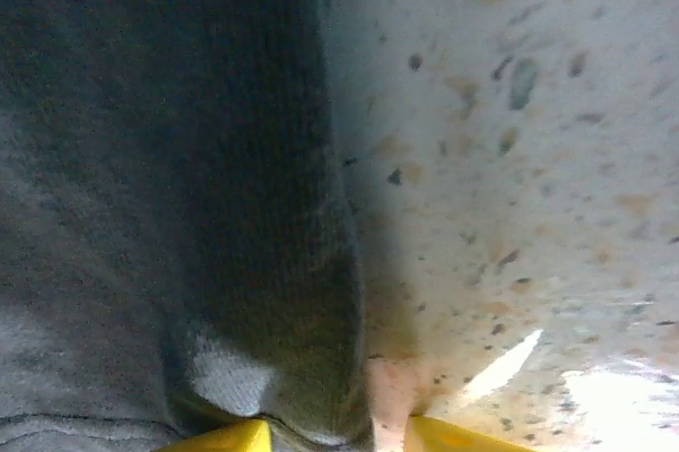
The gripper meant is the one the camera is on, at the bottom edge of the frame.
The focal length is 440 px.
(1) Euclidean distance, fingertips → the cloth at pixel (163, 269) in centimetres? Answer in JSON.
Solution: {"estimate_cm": 5.2}
